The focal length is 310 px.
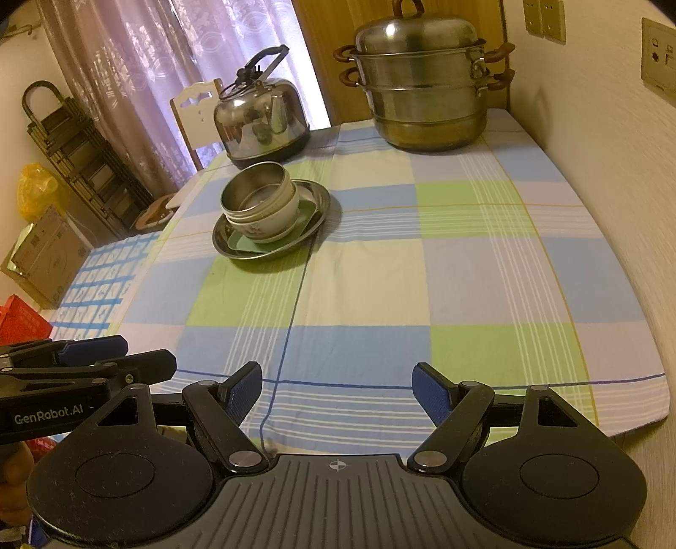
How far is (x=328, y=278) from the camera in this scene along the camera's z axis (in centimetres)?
42.8

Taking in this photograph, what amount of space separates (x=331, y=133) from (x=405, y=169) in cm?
31.3

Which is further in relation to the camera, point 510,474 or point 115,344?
point 115,344

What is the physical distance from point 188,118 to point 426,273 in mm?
1806

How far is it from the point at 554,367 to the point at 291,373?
292 millimetres

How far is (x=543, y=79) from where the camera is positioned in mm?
421

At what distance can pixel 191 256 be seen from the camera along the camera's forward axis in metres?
0.554

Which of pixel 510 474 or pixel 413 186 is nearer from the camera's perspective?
pixel 510 474

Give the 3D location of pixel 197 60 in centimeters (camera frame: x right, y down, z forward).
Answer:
(-77.6, -129.2, 127.8)

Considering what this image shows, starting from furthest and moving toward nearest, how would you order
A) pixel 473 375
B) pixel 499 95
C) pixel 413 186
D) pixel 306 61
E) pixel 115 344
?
1. pixel 306 61
2. pixel 499 95
3. pixel 413 186
4. pixel 473 375
5. pixel 115 344

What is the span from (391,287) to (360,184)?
0.852 feet

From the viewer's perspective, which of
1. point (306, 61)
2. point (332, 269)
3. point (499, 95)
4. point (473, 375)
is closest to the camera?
point (473, 375)

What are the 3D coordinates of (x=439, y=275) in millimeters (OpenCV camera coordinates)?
(130, -21, 383)

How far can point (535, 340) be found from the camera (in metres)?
0.292

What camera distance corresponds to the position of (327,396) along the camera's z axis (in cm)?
32.1

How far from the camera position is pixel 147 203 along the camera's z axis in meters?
2.148

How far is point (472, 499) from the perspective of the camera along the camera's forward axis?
0.142 ft

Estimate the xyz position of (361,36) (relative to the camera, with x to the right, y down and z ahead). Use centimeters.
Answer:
(4.8, -48.4, 45.1)

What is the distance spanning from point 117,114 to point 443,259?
233.3 centimetres

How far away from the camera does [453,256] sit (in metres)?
0.397

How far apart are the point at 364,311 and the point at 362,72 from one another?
0.481 metres

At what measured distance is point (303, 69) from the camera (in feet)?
4.420
